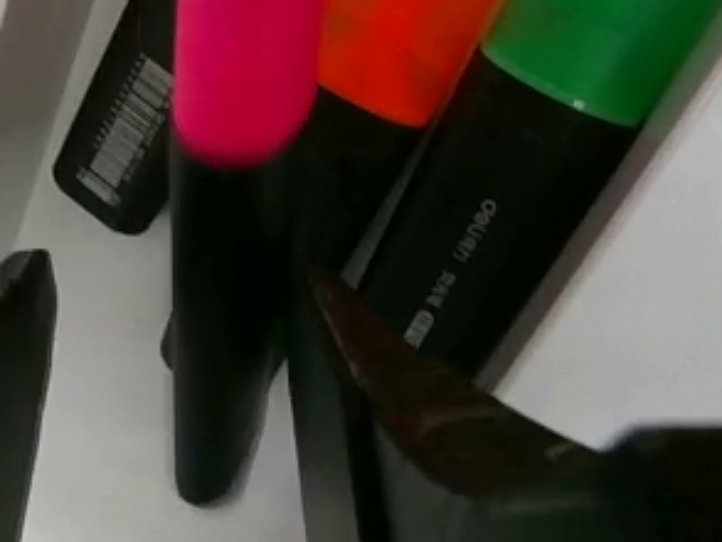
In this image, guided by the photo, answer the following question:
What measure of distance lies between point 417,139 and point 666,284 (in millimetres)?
50

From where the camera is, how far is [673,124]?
0.429ft

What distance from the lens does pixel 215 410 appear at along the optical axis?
0.549 feet

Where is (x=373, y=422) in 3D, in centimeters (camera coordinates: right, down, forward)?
(0.1, 1.3, 8.6)

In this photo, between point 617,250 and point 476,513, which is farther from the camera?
point 617,250

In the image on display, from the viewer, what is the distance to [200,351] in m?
0.157

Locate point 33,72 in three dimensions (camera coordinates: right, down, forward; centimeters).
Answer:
(-6.2, -3.8, 17.6)

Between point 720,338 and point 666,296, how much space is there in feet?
0.037

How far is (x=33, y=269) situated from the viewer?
0.440 ft

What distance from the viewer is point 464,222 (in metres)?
0.163

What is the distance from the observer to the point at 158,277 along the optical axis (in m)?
0.205

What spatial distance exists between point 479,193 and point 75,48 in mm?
86

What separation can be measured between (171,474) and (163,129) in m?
0.090

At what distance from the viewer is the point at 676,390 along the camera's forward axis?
184 mm

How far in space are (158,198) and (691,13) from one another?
0.099 meters

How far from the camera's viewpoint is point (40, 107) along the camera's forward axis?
0.187 meters

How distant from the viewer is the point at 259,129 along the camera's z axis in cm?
12.4

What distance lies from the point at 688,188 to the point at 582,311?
0.029 meters

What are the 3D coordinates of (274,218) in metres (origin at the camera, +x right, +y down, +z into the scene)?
(-0.013, -0.008, 0.140)

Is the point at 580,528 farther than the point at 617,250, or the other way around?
the point at 617,250
